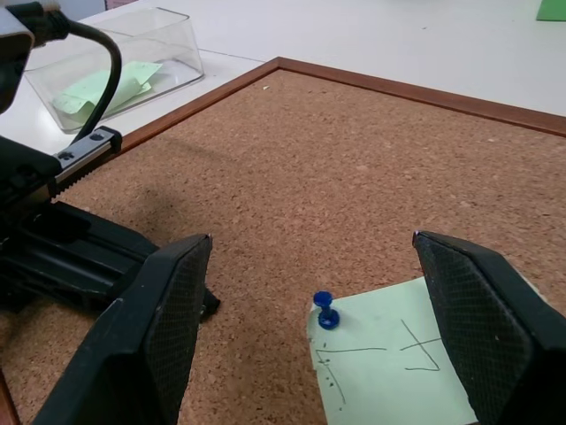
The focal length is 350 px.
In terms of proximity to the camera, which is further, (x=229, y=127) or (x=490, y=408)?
(x=229, y=127)

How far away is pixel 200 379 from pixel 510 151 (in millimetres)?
185

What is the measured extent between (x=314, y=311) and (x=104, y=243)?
82 millimetres

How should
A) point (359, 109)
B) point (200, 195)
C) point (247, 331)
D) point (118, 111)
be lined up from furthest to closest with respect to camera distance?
point (118, 111)
point (359, 109)
point (200, 195)
point (247, 331)

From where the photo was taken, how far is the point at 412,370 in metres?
0.109

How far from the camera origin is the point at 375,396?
105mm

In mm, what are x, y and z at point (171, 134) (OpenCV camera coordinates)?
(-77, -56, 246)

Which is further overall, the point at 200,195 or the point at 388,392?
the point at 200,195

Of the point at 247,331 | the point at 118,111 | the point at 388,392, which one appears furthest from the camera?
the point at 118,111

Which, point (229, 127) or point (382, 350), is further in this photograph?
point (229, 127)

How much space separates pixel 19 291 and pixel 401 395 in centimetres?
15.3

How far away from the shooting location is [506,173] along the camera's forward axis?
0.556 ft

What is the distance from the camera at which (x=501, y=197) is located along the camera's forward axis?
15.8 cm

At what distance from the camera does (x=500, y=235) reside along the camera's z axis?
0.468ft

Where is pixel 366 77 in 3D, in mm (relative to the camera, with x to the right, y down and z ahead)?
(67, -105, 266)

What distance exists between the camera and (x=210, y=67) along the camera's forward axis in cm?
37.4

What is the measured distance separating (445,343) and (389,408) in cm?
3.0

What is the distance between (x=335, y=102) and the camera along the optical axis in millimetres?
247

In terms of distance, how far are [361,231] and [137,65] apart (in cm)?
29.0

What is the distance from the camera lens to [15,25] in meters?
0.106

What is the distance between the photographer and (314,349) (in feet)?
0.389

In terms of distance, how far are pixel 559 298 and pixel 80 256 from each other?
0.168 metres

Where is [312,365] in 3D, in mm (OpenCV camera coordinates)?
(11, 50, 115)
